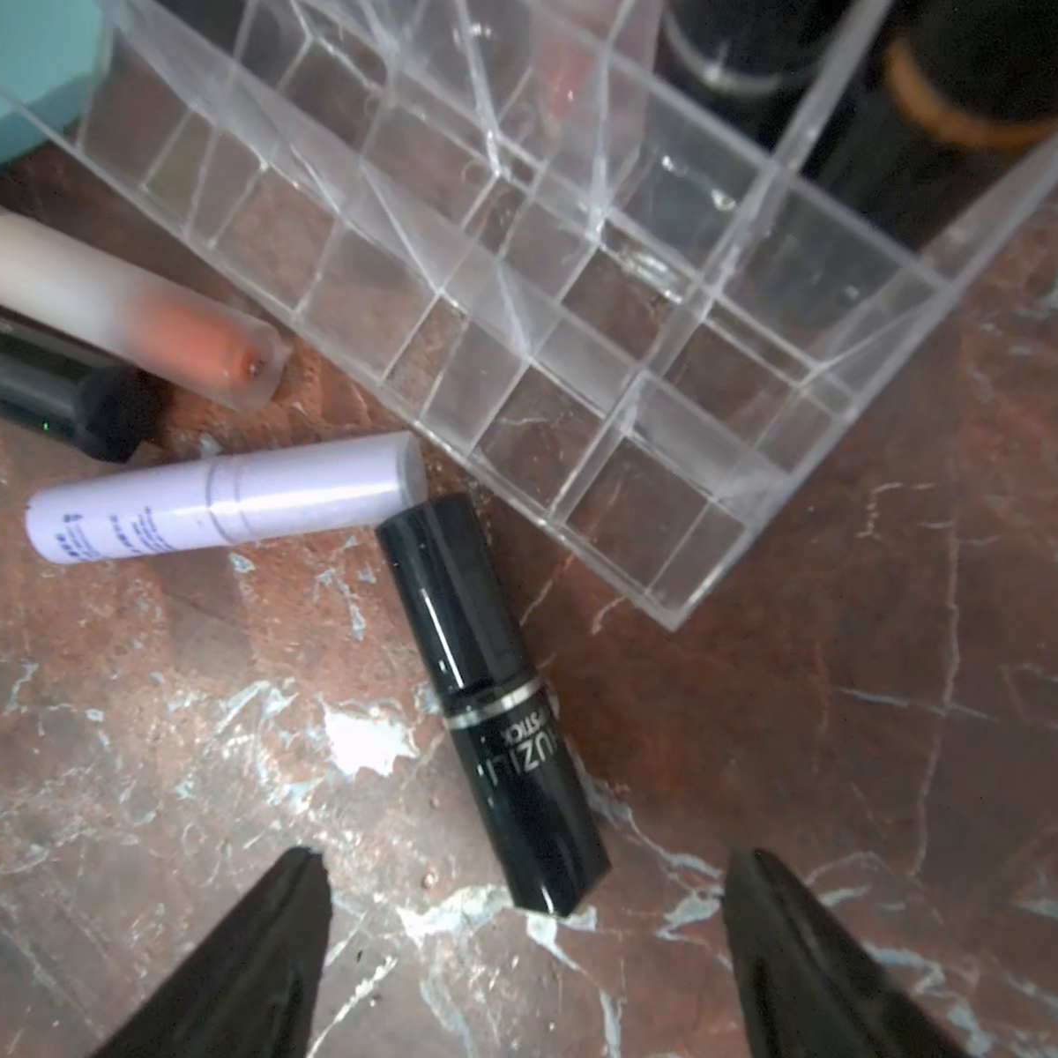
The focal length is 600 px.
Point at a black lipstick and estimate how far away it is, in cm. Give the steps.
Position in the image: (486, 678)
Opposite edges: (446, 727), (545, 689)
Size in the image = sqrt((545 - 446)^2 + (727 - 689)^2) = 106 px
Real size: about 2.0 cm
Depth = focal length * real size / size in the image = 600 * 2.0 / 106 = 11.3 cm
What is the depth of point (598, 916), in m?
0.126
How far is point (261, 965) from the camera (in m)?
0.073
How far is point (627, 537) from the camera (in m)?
0.123
